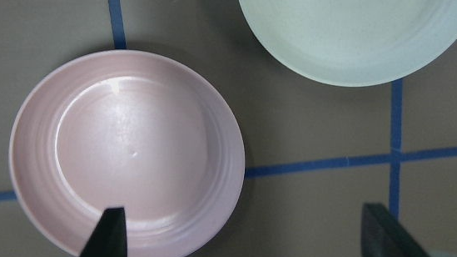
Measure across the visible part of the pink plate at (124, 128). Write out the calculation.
True span ≈ 20.1 cm
Edges: (12, 131), (241, 184)
Span in the image = √((241 − 12)² + (184 − 131)²) = 235 px
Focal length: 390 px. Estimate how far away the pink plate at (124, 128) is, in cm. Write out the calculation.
Depth = focal length × true span ÷ span in the image = 390 × 20.1 ÷ 235 = 33.4 cm
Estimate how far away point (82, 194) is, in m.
0.360
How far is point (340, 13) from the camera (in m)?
0.325
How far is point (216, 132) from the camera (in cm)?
34.4
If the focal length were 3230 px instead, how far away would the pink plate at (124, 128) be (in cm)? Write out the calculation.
Depth = focal length × true span ÷ span in the image = 3230 × 20.1 ÷ 235 = 276.3 cm
